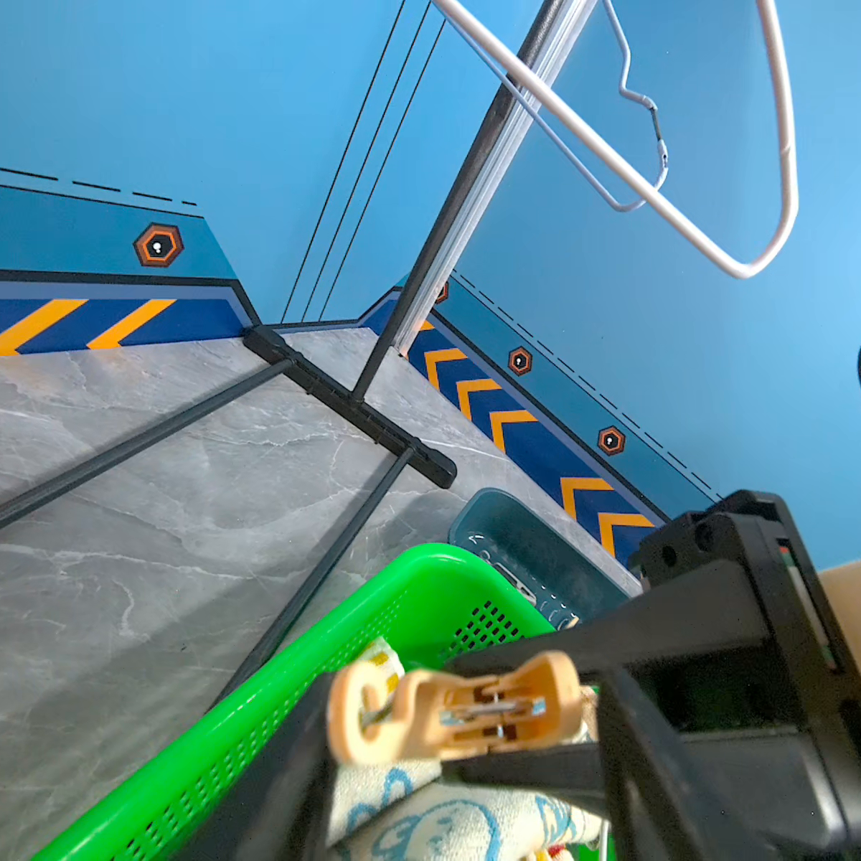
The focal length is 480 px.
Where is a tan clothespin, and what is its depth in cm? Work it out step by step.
Pixel: (449, 715)
Endpoints: (327, 715), (581, 701)
Apparent span = √((581 - 327)² + (715 - 701)²) = 254 px
Physical span ≈ 4.6 cm
Depth = focal length × physical span / apparent span = 480 × 4.6 / 254 = 8.7 cm
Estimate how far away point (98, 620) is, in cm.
31.3
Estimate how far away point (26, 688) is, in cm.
27.0
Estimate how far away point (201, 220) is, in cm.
48.3
